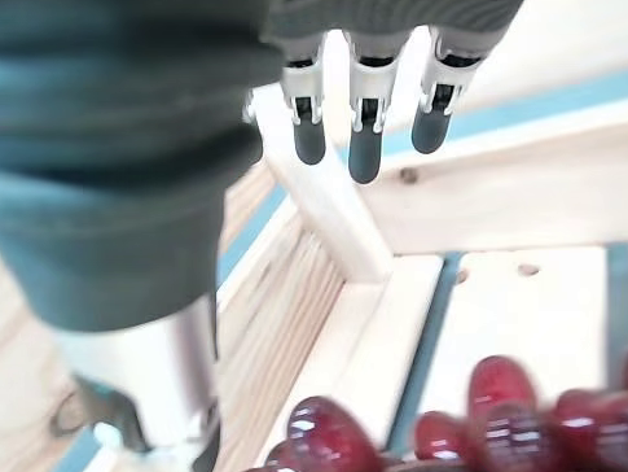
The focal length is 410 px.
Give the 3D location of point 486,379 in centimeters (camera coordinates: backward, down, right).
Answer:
(-15.9, 5.6, 6.7)

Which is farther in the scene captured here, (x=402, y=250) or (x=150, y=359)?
(x=402, y=250)

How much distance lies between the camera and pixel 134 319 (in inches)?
2.37

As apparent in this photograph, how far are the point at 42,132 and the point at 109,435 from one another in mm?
54

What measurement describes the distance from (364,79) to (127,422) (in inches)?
4.94

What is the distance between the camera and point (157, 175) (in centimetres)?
5.2

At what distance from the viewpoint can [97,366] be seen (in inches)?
2.49

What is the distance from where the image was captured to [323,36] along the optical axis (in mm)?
128

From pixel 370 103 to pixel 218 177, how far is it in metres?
0.111

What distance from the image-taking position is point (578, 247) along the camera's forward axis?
232mm

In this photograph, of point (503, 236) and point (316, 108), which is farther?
point (503, 236)

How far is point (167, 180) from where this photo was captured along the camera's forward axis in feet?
0.171

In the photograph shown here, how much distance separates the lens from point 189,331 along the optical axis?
6.7cm

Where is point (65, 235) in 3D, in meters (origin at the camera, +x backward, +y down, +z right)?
(-0.050, 0.000, -0.030)

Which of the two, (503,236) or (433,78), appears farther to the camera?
(503,236)

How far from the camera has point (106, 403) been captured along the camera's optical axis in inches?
2.64

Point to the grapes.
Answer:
[500,455]

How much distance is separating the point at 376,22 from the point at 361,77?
68mm
